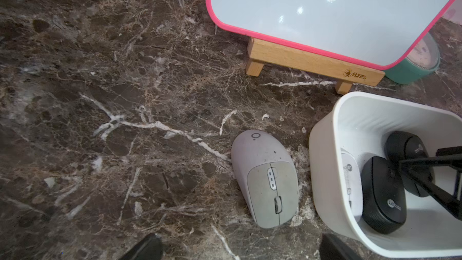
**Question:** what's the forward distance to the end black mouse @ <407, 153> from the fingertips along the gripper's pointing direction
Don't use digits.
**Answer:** Six inches.

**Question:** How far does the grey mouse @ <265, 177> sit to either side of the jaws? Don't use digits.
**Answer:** Right: one inch.

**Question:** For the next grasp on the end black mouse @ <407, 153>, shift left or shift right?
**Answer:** Right.

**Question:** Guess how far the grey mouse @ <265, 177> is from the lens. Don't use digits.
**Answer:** Seven inches.

